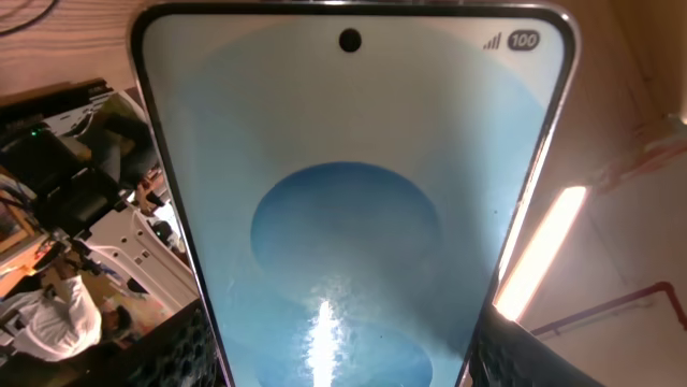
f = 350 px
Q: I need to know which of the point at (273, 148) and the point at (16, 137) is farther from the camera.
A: The point at (16, 137) is deeper.
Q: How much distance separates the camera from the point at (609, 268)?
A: About 2.348 metres from the camera.
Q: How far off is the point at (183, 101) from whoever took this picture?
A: 0.064 metres.
